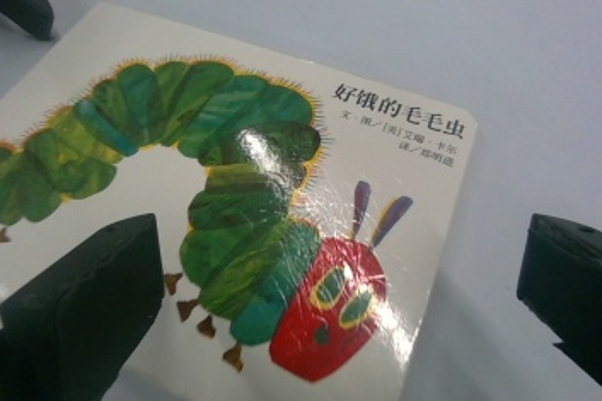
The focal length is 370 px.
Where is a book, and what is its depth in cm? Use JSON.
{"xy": [290, 162], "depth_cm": 13.3}
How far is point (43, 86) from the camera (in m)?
0.15
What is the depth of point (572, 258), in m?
0.07
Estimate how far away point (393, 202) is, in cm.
12.6
